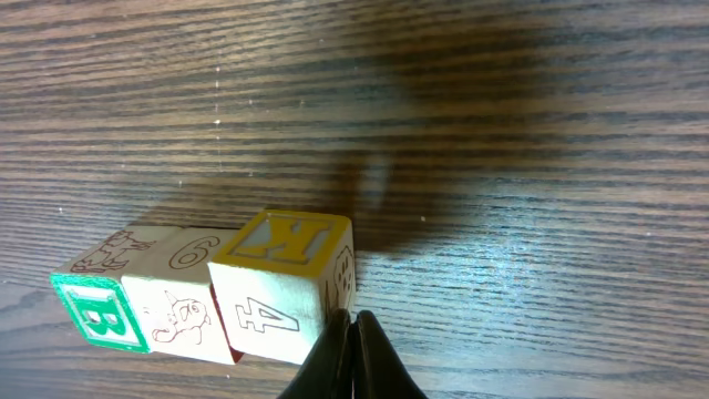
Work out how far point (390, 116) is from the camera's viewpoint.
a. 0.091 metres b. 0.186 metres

a

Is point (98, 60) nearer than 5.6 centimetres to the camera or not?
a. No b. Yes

a

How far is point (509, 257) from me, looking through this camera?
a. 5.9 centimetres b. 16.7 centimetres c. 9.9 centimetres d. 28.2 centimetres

c

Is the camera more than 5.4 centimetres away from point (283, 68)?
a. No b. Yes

b

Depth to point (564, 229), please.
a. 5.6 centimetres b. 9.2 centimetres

b

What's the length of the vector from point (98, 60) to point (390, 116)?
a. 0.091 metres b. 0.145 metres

a

